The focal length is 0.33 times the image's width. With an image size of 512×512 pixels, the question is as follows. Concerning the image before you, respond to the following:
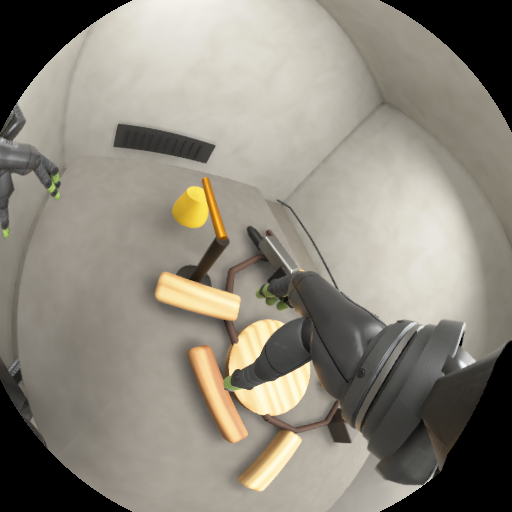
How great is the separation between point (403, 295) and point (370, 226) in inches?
38.30

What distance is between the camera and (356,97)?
1.287m

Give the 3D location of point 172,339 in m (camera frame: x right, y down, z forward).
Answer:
(-0.182, 0.182, 0.313)

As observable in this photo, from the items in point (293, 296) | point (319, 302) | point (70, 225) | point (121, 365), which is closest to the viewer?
point (319, 302)

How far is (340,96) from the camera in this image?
1286 mm

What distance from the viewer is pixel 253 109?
133.4cm

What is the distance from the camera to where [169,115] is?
1.085 metres

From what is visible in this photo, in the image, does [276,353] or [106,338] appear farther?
[106,338]

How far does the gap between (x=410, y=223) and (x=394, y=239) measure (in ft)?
0.975

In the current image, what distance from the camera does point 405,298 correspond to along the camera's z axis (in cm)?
145.8

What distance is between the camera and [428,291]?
4.029 feet

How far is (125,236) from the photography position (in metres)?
0.362

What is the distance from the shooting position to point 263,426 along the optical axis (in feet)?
0.921

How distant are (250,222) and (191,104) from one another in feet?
4.753

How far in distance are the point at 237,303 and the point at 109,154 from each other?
1.994 meters

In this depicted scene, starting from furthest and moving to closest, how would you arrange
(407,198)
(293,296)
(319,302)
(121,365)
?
(407,198) → (121,365) → (293,296) → (319,302)

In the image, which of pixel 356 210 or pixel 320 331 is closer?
pixel 320 331

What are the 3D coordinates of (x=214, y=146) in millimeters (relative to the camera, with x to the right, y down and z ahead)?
(-457, -1206, 1583)

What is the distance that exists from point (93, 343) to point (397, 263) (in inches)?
96.28

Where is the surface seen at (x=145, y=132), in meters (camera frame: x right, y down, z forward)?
(-1.055, -1.180, 1.091)

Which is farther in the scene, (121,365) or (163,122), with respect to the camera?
(163,122)

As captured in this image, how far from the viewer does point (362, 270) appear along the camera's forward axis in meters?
1.930

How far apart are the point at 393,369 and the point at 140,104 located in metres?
1.941
